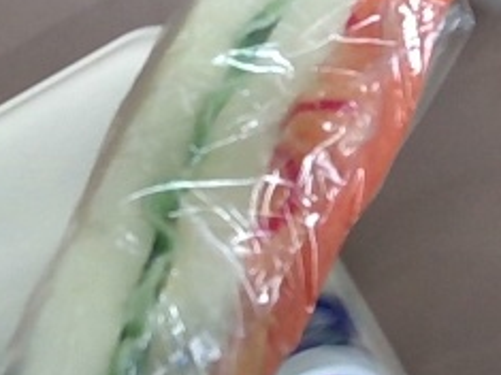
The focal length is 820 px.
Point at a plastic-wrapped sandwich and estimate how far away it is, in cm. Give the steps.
Pixel: (265, 118)
Edge pixels: (80, 204), (310, 314)
Size in the image = √((310 − 80)² + (314 − 204)²) = 255 px
Real size ≈ 4.0 cm
Distance from the camera = focal length × real size ÷ size in the image = 820 × 4.0 ÷ 255 = 12.9 cm
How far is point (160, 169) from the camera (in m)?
0.13
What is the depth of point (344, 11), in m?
0.15
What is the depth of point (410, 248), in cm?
40.2
